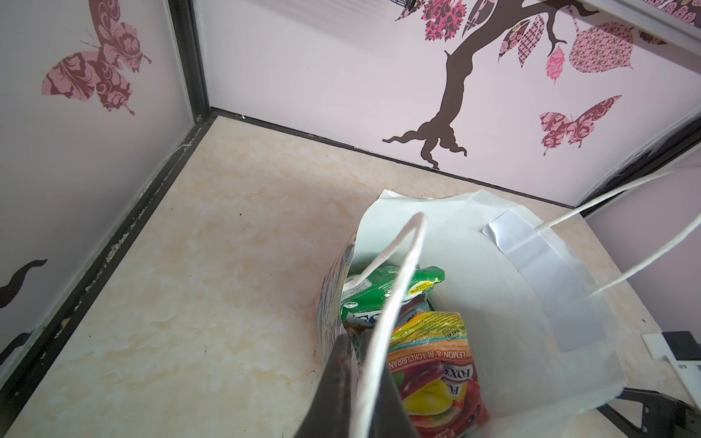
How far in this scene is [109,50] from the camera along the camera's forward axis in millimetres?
343

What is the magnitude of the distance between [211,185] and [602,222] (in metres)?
1.113

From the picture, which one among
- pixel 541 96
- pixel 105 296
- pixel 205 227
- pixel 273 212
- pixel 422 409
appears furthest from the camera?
pixel 541 96

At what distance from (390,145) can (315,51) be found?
285 millimetres

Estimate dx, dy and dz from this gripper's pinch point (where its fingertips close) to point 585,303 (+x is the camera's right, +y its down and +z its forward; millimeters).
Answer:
(196, 24, 112)

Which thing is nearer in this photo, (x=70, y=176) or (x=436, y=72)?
(x=70, y=176)

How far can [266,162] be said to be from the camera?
534 millimetres

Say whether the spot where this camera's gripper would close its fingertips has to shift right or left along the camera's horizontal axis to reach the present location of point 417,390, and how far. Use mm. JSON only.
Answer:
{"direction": "right", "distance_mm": 55}

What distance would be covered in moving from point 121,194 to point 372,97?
52.9cm

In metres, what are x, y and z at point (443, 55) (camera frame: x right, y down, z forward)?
(0.195, -0.313, 0.534)

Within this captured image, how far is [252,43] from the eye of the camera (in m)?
0.512

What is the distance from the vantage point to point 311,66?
0.544 m

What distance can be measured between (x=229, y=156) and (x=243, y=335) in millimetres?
337

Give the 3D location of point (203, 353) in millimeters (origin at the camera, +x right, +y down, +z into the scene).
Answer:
(-193, 174, 312)

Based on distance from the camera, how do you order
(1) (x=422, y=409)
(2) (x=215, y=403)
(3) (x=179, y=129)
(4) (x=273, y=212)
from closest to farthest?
(1) (x=422, y=409) < (2) (x=215, y=403) < (4) (x=273, y=212) < (3) (x=179, y=129)

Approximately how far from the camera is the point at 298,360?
33.7cm

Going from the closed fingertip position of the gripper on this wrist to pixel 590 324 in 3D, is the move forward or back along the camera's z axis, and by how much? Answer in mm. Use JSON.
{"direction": "forward", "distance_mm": 108}

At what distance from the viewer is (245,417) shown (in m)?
0.289

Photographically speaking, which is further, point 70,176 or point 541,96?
point 541,96

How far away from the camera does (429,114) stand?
62.8cm

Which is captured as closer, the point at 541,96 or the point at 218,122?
the point at 218,122

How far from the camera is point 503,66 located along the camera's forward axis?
1.807 feet

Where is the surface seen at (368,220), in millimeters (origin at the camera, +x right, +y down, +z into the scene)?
(11, 9, 198)

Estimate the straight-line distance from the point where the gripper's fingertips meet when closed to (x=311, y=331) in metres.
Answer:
0.302

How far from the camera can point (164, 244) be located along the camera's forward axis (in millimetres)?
375

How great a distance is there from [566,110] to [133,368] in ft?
3.146

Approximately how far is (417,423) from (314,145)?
53.8 centimetres
